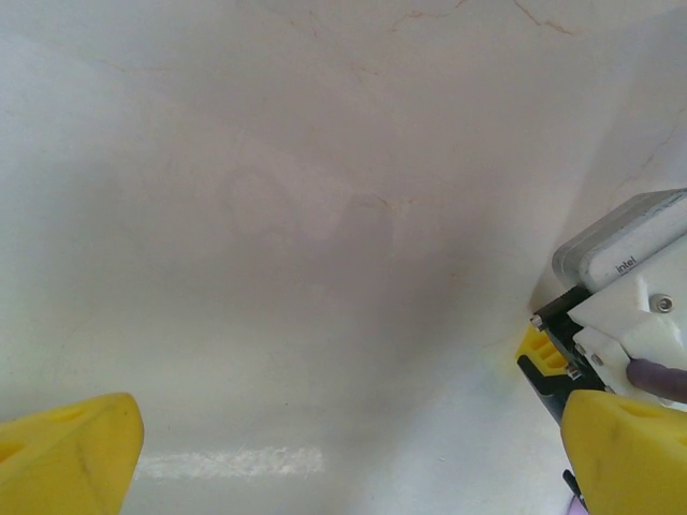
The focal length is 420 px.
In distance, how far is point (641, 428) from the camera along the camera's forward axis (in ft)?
0.23

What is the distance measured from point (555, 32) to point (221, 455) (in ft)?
0.80

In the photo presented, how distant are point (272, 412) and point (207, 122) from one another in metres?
0.10

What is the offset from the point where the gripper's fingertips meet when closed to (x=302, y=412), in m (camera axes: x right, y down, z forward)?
(-0.017, 0.022, 0.061)

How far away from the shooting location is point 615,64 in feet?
0.82

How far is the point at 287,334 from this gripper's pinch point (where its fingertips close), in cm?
5.9

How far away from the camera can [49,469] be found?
0.221 feet

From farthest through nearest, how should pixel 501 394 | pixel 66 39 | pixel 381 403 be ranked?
1. pixel 501 394
2. pixel 381 403
3. pixel 66 39

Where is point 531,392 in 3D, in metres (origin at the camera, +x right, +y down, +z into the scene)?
(0.107, 0.077, 0.239)

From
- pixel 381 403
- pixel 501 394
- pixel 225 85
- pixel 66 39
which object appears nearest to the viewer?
pixel 66 39

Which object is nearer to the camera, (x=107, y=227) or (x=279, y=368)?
(x=107, y=227)

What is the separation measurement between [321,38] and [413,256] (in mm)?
90

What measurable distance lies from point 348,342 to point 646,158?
0.849ft

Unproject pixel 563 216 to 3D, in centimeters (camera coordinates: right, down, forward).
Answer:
(12.3, -2.3, 23.5)

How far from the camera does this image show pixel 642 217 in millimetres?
120

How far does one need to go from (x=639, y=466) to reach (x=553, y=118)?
0.638ft

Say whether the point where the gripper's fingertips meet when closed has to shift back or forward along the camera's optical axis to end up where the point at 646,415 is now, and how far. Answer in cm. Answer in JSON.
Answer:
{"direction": "back", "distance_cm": 1.7}

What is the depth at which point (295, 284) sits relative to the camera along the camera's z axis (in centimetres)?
14.7

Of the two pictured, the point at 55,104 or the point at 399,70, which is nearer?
the point at 55,104

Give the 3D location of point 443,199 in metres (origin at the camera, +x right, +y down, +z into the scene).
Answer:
(0.043, -0.025, 0.182)

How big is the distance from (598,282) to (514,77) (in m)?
0.12

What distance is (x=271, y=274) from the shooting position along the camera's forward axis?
0.14 meters

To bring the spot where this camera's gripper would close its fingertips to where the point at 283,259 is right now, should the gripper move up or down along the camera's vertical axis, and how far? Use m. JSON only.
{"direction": "up", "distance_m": 0.034}

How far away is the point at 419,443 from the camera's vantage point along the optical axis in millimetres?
191

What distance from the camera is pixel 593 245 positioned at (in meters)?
0.13

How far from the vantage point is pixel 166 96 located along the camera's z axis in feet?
0.39

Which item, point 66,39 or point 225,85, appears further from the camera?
point 225,85
